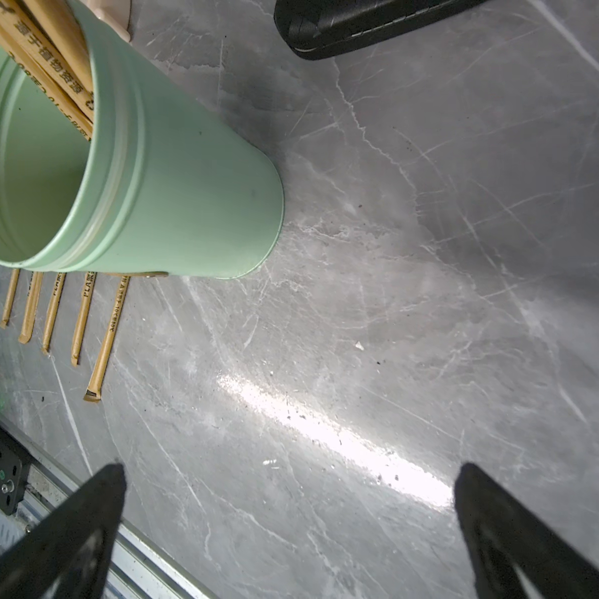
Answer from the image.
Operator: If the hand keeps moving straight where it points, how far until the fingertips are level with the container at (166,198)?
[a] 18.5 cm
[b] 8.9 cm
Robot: b
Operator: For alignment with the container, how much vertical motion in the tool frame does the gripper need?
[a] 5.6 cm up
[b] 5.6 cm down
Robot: a
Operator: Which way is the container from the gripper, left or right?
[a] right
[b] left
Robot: b
